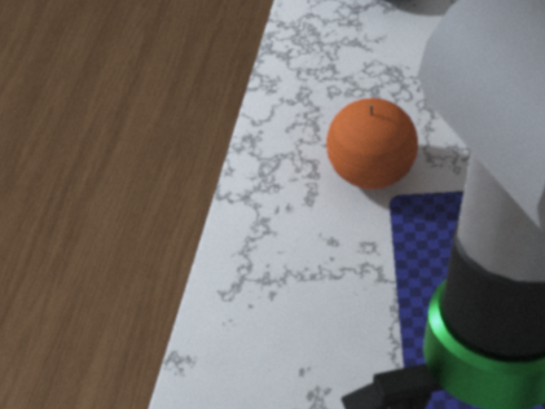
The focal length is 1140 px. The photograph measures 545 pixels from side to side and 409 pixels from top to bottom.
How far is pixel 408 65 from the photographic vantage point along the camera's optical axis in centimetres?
96.9

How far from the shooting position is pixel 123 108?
2266mm

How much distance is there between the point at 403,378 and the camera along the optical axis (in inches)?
20.09

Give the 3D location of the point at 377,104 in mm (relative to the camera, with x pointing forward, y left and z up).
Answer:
(855, -79, 76)

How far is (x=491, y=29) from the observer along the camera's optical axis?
0.41 meters

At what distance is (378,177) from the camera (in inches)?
33.47

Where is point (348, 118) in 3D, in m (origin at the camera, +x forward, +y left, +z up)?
(0.851, -0.057, 0.065)

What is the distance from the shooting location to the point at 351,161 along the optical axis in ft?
2.77

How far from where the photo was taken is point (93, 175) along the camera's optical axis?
216.4 centimetres

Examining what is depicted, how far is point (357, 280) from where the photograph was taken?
83.6 cm

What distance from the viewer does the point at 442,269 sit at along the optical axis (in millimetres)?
834
